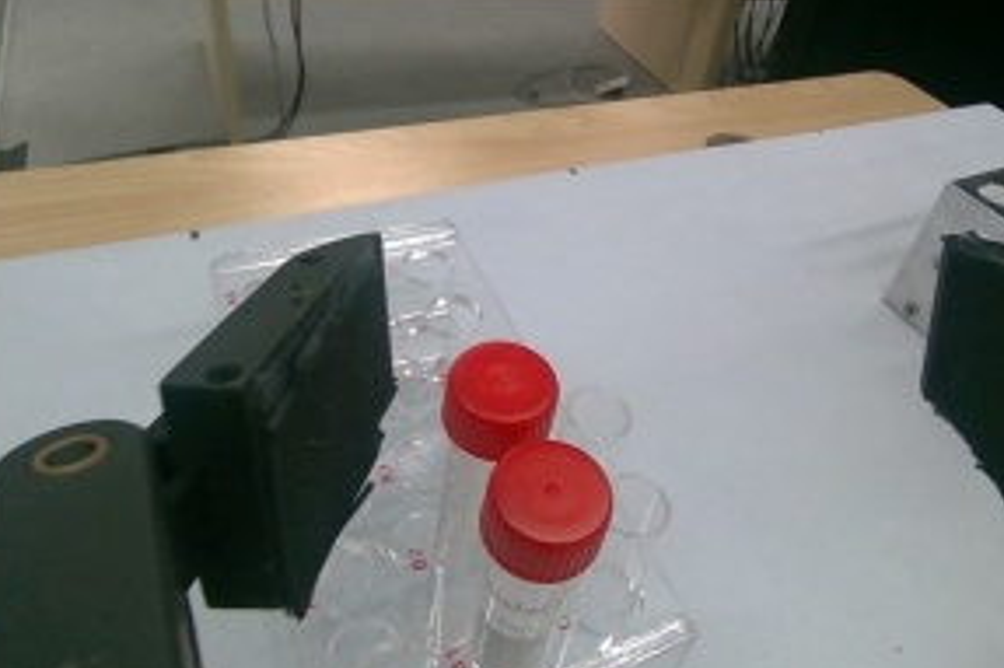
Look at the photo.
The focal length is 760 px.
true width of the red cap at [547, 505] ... 1.9 cm
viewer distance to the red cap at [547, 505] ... 12.1 cm
